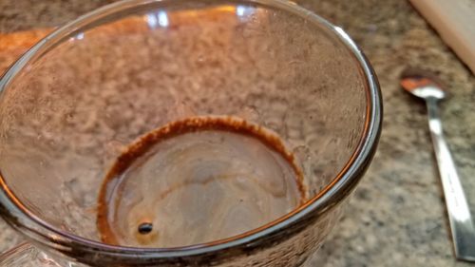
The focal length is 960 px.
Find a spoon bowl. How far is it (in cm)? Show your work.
Pixel: (422, 84)
Edges: (401, 74), (446, 95)
Apparent size = sqrt((446 - 401)**2 + (95 - 74)**2) = 50 px
True size ~ 3.1 cm
Depth = focal length * true size / apparent size = 960 * 3.1 / 50 = 59.5 cm
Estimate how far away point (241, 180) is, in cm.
53.8
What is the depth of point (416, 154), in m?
0.56
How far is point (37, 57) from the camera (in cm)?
51.2
